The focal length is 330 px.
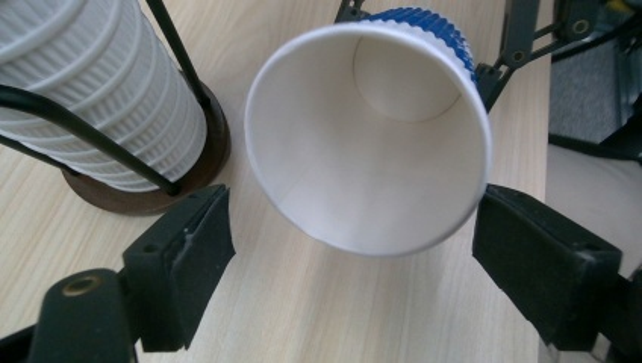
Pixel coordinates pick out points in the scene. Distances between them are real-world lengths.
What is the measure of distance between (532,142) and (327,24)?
18.7 centimetres

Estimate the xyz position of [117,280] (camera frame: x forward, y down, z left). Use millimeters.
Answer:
(64, 19, 40)

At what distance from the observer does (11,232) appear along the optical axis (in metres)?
0.204

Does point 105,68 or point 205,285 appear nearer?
point 205,285

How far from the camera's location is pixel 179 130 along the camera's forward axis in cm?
18.2

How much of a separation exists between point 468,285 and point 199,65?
0.812 feet

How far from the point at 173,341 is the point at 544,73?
32.2 cm

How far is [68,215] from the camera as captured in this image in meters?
0.209

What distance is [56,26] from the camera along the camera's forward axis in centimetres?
9.7

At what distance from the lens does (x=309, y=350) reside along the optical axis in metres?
0.195

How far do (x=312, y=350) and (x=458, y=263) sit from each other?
0.108 metres

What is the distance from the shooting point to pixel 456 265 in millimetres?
215

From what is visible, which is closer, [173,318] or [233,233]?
[173,318]

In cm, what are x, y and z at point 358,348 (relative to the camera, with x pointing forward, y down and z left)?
(19.7, 10.0, -2.2)

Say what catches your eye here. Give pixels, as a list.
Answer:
- black wire holder (150,194)

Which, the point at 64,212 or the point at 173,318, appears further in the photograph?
the point at 64,212

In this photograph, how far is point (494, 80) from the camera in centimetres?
14.4

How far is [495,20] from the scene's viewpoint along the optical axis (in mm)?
284
